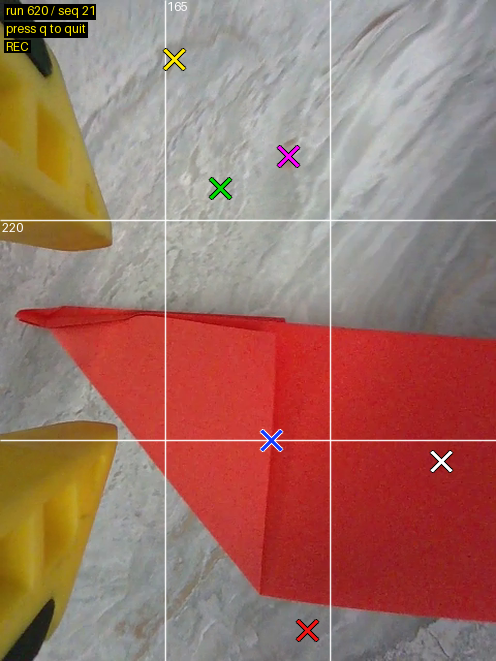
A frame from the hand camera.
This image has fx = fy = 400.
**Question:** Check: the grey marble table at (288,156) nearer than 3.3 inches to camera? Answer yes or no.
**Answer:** No.

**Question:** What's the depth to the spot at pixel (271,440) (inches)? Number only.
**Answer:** 5.7

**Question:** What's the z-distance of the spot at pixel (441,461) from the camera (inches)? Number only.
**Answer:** 5.5

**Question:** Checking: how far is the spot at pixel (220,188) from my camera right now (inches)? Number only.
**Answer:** 5.9

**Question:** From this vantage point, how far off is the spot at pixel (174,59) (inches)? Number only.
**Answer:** 6.1

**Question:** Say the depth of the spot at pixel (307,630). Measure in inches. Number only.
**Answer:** 5.5

